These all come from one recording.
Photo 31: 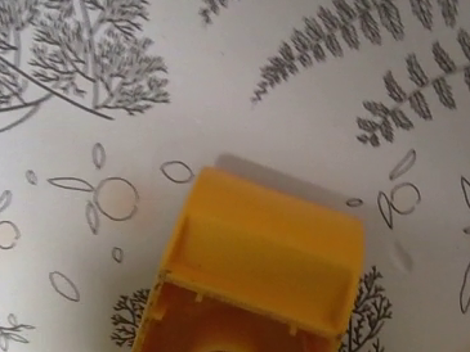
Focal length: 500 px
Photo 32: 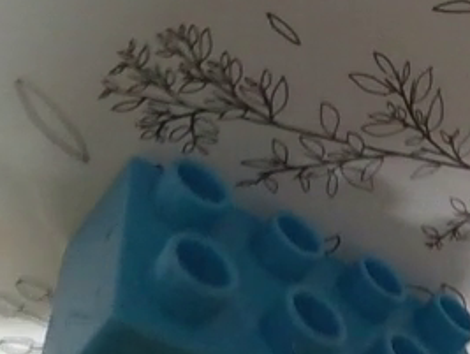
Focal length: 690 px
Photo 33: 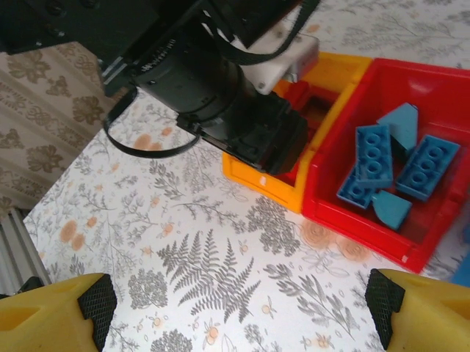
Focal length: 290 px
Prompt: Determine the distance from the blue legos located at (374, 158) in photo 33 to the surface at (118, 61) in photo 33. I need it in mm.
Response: 241 mm

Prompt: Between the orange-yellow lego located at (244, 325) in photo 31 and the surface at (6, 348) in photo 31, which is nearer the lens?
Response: The orange-yellow lego located at (244, 325) in photo 31

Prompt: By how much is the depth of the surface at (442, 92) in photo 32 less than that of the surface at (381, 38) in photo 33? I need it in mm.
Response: 316 mm

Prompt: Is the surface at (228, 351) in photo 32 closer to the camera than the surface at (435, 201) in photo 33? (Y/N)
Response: Y

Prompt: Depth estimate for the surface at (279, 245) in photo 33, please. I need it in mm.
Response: 335 mm

